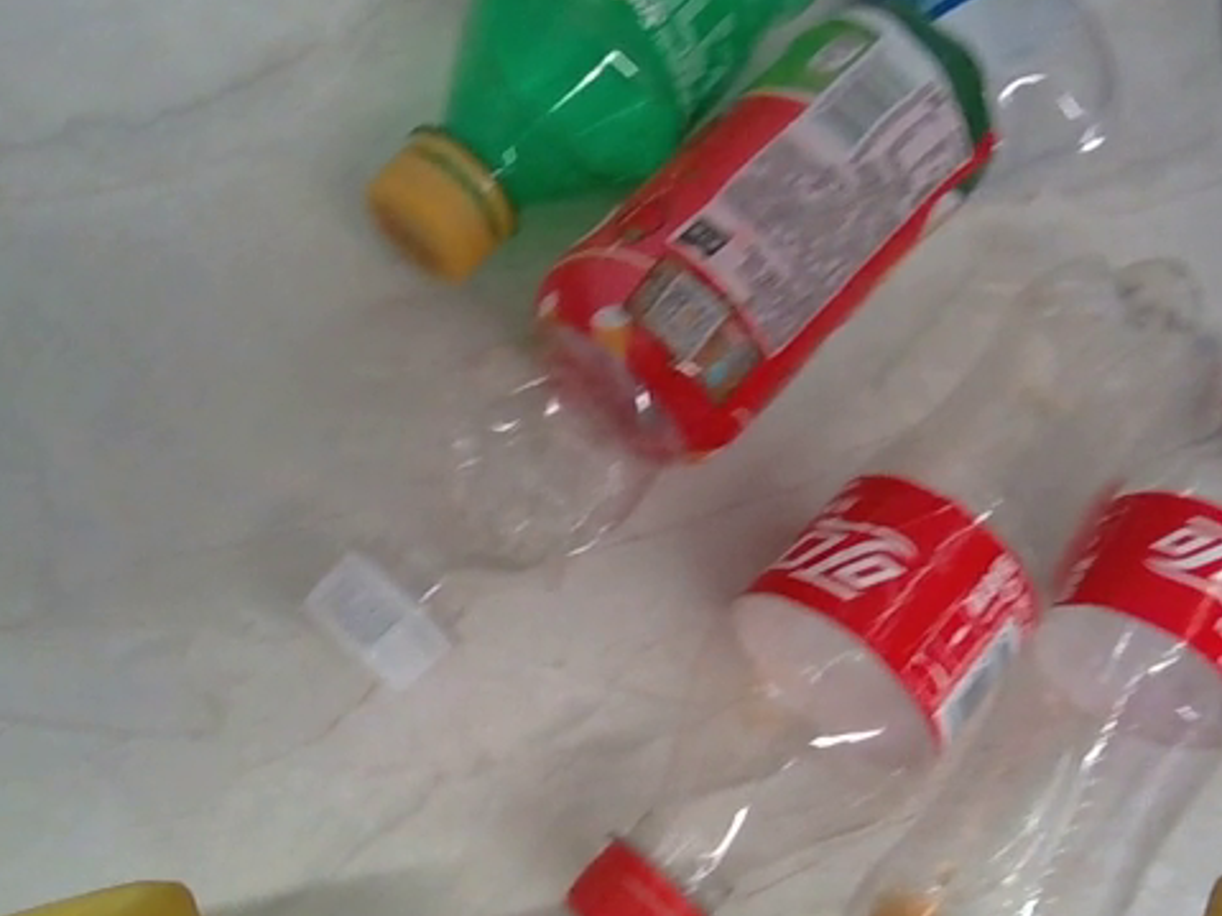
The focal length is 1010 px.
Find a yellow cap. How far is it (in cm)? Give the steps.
Location: (437, 200)
Endpoints: (395, 159), (489, 253)
Apparent span = √((489 - 395)² + (253 - 159)²) = 133 px
Actual span ≈ 2.8 cm
Depth = focal length · actual span / apparent span = 1010 · 2.8 / 133 = 21.3 cm
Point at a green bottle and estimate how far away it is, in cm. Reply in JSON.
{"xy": [600, 42], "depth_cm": 22.8}
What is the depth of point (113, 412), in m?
0.228
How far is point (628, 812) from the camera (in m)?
0.255
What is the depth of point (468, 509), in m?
0.254
